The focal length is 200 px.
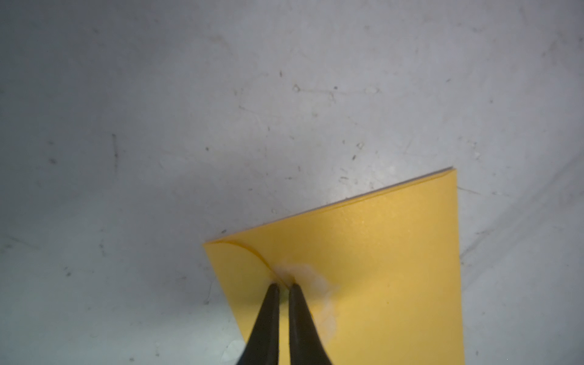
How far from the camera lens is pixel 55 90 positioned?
68 millimetres

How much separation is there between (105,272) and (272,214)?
0.077 metres

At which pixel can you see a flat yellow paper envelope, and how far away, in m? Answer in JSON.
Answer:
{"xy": [379, 268], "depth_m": 0.096}

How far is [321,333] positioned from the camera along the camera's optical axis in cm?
10.5

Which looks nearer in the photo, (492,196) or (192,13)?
(192,13)

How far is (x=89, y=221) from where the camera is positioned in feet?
0.269

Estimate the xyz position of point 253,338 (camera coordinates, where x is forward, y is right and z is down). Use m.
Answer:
(0.065, -0.011, 0.047)

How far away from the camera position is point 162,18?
0.212 ft

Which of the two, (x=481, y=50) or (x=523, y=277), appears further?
(x=523, y=277)

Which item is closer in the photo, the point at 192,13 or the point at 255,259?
the point at 192,13

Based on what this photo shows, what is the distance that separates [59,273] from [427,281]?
167mm

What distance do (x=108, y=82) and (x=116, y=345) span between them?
11.5cm

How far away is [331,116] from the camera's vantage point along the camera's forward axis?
76 millimetres

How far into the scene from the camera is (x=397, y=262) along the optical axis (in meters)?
0.096

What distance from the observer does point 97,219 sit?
82 millimetres

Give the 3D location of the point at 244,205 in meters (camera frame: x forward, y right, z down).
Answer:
(0.084, -0.018, 0.010)

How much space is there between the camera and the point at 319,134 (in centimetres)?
7.8

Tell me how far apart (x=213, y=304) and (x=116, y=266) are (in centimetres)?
4.5
